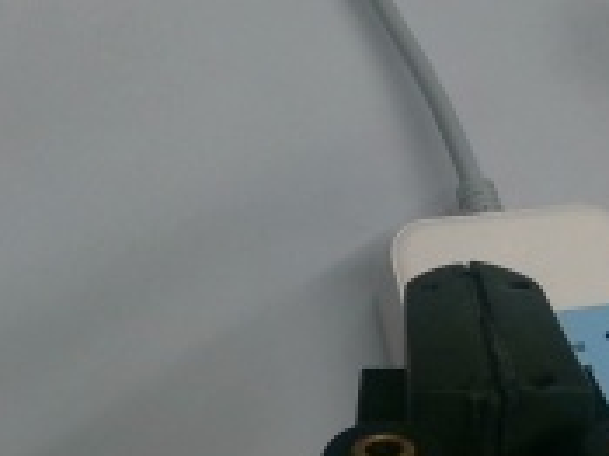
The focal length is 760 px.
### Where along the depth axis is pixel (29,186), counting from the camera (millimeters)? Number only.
236

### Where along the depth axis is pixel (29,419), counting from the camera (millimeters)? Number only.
199

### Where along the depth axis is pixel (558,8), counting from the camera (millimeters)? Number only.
296

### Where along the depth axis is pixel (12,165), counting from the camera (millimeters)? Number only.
239

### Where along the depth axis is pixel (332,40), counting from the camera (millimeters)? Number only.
276

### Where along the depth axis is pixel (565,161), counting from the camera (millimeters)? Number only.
255

